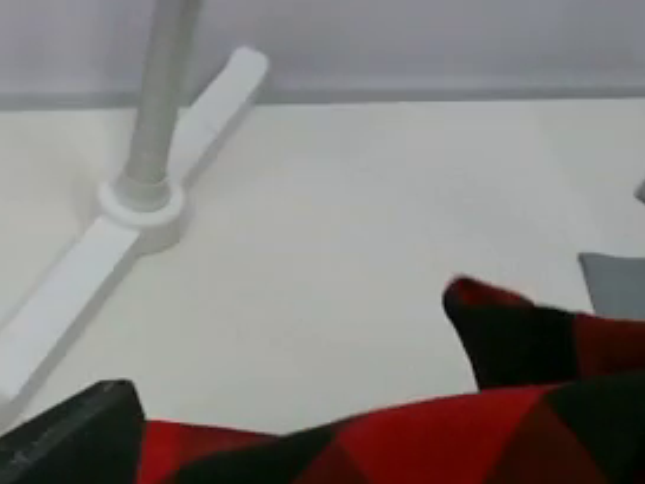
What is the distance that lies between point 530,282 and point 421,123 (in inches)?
6.87

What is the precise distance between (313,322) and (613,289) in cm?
24.1

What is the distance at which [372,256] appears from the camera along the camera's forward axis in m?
0.648

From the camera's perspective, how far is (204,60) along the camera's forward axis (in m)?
0.724

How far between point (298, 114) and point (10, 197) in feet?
0.767

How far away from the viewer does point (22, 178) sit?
61.9 cm

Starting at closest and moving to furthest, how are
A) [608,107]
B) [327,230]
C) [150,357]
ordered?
[150,357]
[327,230]
[608,107]

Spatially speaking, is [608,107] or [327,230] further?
[608,107]

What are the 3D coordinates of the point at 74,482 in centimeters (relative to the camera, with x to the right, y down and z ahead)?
(-3.3, 3.2, 12.4)

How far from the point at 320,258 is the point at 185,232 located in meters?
0.092

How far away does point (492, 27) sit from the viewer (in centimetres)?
79.5

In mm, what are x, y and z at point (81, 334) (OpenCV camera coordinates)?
(-140, 54, 546)

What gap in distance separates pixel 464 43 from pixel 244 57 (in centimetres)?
20.0

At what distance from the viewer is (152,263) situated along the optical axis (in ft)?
1.957

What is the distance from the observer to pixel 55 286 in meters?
0.543

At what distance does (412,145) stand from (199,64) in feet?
0.583

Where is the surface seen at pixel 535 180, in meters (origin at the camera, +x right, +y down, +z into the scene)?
(0.175, -0.050, 0.751)

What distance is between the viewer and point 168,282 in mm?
591

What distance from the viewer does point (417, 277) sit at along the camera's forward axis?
0.645m

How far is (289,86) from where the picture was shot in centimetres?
76.9

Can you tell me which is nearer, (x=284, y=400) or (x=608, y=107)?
(x=284, y=400)

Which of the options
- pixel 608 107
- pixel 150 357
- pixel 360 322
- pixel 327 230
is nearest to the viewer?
pixel 150 357
